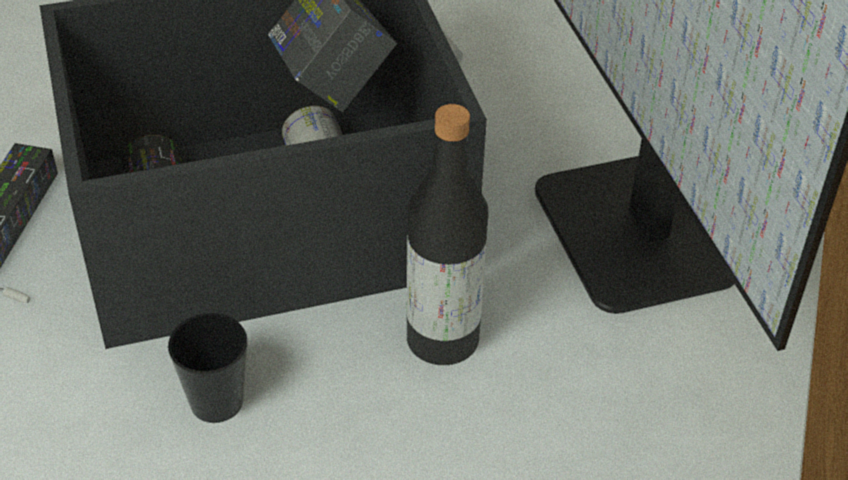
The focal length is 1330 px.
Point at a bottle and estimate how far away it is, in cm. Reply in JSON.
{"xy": [446, 250], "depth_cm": 123.8}
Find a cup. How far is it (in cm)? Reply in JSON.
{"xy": [210, 353], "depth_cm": 131.1}
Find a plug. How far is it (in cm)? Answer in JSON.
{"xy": [15, 295], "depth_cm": 140.3}
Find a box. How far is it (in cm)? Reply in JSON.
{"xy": [331, 47], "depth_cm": 134.8}
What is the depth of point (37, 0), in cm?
178.6
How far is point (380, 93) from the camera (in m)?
1.612
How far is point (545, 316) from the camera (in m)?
1.408
